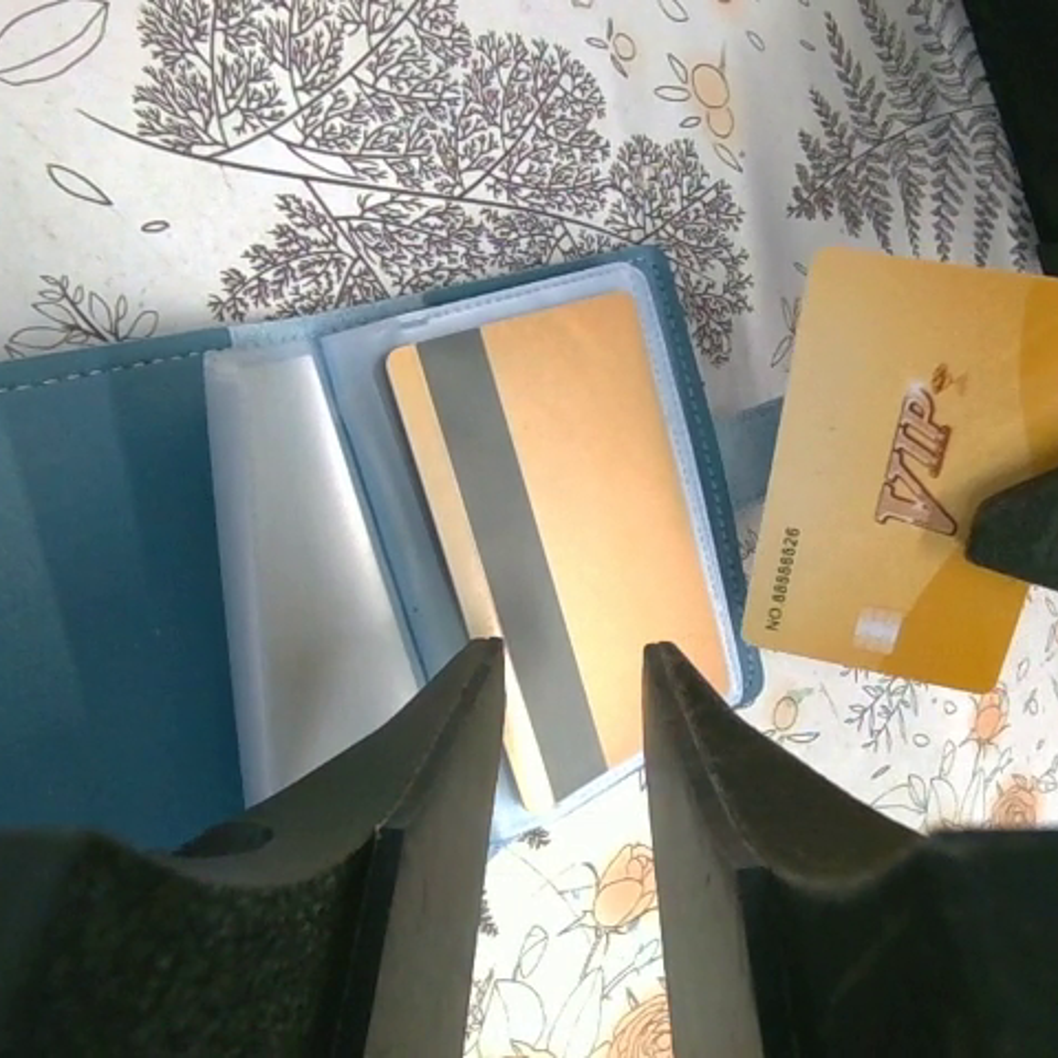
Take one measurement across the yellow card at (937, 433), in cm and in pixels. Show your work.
Actual size: about 8.1 cm
Opposite edges: (887, 674), (972, 270)
Apparent size = sqrt((972 - 887)^2 + (674 - 270)^2) = 413 px
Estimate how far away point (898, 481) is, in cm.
18.0
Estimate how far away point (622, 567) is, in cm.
18.2
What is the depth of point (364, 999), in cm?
5.7
